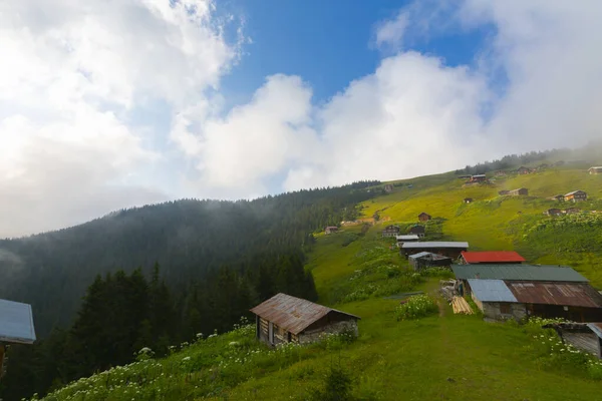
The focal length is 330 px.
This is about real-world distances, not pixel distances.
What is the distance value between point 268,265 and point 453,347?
174ft

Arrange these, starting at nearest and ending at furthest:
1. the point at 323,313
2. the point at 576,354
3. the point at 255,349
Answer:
the point at 576,354 → the point at 323,313 → the point at 255,349

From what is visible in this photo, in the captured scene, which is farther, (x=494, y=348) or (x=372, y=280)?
(x=372, y=280)

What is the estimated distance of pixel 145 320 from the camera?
46.1 meters

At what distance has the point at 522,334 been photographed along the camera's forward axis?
26.9 m

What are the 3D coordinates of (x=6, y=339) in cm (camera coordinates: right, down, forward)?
(-1051, 496, 1168)

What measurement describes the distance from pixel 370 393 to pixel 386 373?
455 cm

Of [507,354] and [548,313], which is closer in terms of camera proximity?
[507,354]

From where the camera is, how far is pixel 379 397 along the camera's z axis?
15359 millimetres

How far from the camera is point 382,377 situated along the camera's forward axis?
60.0 ft

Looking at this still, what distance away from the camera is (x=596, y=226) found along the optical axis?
72250 millimetres

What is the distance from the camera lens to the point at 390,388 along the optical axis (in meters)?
16.9

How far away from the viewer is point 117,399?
58.9 ft

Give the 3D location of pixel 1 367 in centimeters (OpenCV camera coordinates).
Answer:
(-1141, 636, 1247)

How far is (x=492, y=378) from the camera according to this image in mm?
18172

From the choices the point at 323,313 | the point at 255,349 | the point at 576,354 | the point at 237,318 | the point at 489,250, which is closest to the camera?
the point at 576,354

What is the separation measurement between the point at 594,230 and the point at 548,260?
59.8ft

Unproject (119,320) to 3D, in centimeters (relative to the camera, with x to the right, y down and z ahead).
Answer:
(-2556, 1692, 4619)

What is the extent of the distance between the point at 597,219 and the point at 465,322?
70.6m

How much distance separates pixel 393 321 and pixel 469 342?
10.2m

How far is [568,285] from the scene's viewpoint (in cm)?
3622

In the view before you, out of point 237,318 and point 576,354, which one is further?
point 237,318

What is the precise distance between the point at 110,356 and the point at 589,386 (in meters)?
50.6
